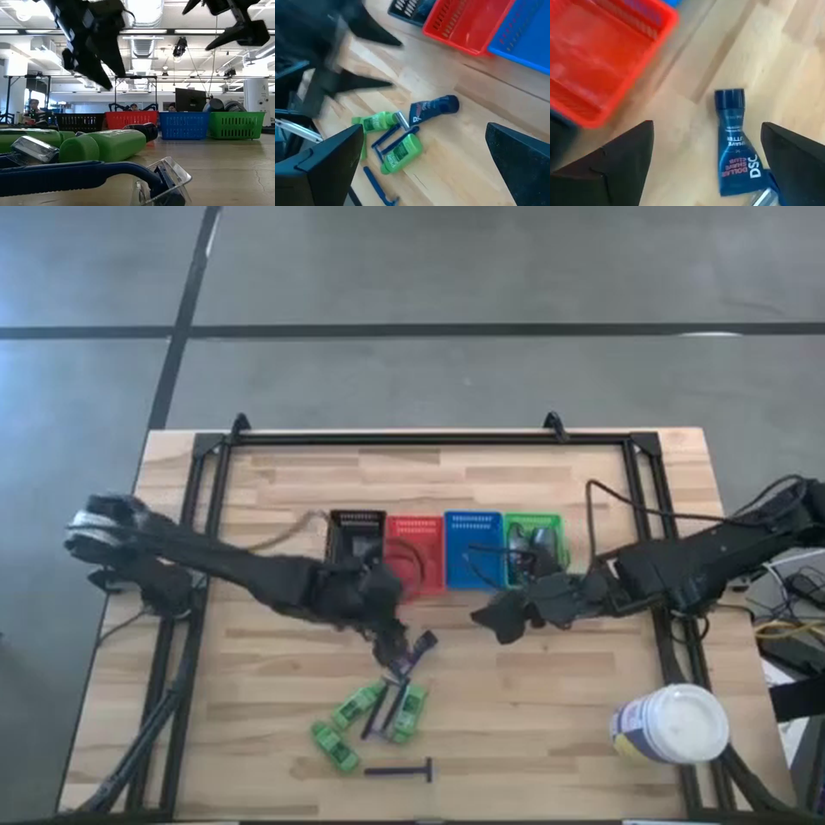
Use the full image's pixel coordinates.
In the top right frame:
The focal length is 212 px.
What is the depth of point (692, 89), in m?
0.25
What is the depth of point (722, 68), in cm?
26.9
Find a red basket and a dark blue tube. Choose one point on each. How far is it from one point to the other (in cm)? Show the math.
Red basket: pixel (577, 46), depth: about 23.0 cm
Dark blue tube: pixel (734, 140), depth: about 21.3 cm
Difference in the image plane: about 19.5 cm
Depth difference = 23.0 - 21.3 = 1.7 cm
Straight-line distance = sqrt(difference in the image plane^2 + depth difference^2) = sqrt(19.5^2 + 1.7^2) = 19.6 cm
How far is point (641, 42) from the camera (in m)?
0.24
